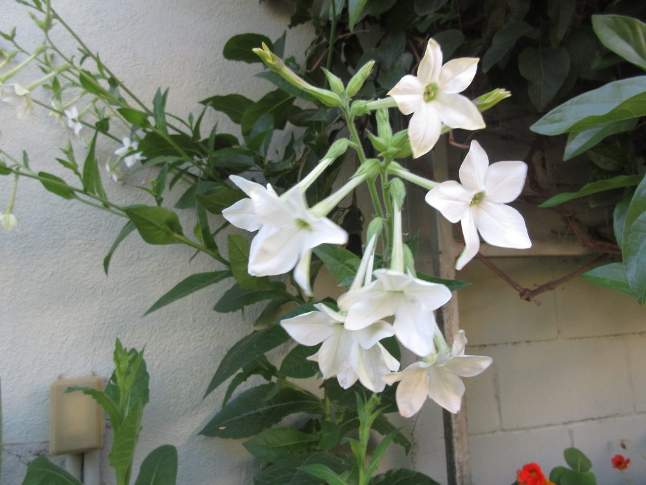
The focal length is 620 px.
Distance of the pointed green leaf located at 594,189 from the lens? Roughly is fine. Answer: 0.37 m
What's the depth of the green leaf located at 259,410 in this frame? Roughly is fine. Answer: 0.52 m
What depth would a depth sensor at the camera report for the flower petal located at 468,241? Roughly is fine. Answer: 0.28 m
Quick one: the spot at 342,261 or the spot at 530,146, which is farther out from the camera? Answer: the spot at 530,146
